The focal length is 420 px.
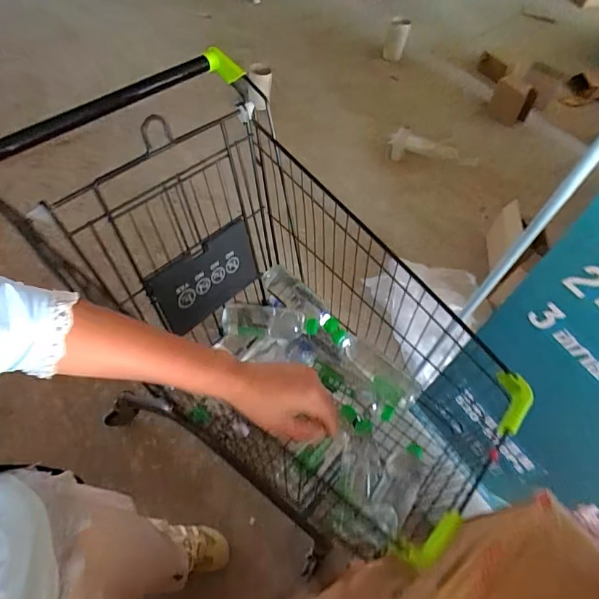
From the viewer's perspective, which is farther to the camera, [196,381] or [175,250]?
[175,250]

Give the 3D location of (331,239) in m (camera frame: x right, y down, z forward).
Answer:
(0.060, -0.112, 0.784)

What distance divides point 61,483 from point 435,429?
63.3 cm

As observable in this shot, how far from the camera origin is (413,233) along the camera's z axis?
69.94 inches

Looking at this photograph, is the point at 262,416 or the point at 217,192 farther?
the point at 217,192

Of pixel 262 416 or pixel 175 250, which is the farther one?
pixel 175 250

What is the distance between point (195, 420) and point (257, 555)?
20.23 inches

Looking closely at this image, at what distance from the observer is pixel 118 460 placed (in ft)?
3.851

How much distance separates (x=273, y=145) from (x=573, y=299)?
57.6 cm

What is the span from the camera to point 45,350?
1.137ft

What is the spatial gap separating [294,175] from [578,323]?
21.55 inches

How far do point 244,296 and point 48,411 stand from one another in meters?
0.764

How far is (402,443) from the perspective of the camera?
2.679 ft

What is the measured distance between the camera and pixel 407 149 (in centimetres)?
194.0

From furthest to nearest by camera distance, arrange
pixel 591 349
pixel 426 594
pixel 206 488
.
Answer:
pixel 206 488, pixel 591 349, pixel 426 594

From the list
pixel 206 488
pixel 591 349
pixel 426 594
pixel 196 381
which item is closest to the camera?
pixel 196 381

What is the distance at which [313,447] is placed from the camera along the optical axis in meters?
0.735

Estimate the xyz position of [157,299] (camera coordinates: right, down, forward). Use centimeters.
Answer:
(-24.9, -0.1, 73.5)

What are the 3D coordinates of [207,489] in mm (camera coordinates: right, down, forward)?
(-248, 510, 1122)

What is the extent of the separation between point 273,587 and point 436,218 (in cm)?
143.0

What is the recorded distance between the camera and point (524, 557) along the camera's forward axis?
426 millimetres

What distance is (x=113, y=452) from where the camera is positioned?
1188 mm

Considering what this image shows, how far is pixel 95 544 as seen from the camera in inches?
18.18
